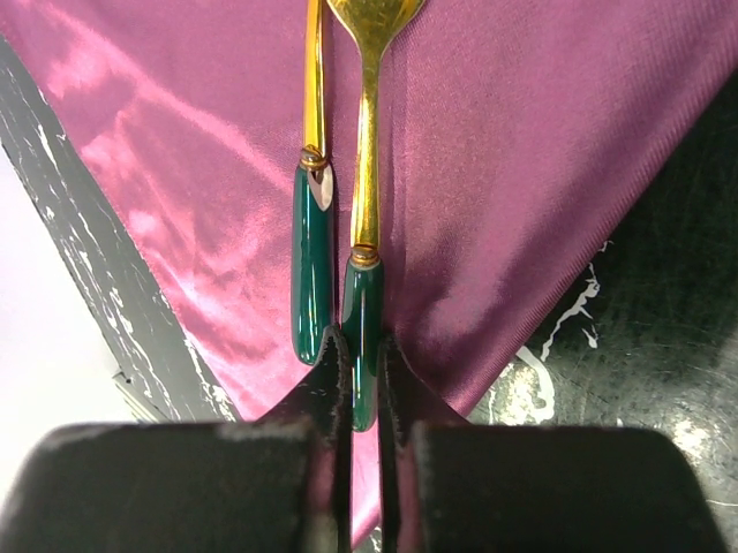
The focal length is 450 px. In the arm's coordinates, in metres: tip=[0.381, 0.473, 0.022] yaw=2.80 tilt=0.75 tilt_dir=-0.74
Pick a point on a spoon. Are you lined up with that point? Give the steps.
Spoon: pixel (311, 254)
Going straight down, the gripper lands at: (377, 332)
Error right in the picture: about -0.016 m
Error up in the picture: about 0.030 m
Picture right, in the arm's axes = (cos(yaw), sin(yaw)) = (cos(2.80), sin(2.80)) = (-0.942, 0.335)
Picture up, in the arm's axes = (-sin(yaw), cos(yaw)) = (-0.335, -0.942)
Move = error right * picture right + error up * picture up = -0.016 * (-0.942, 0.335) + 0.030 * (-0.335, -0.942) = (0.005, -0.034) m
New position = tip + move = (0.381, 0.473) + (0.005, -0.034) = (0.386, 0.439) m
Length of the move = sqrt(0.005^2 + (-0.034)^2) = 0.034 m
Lined up (within 0.02 m)? 0.034 >= 0.02, so no
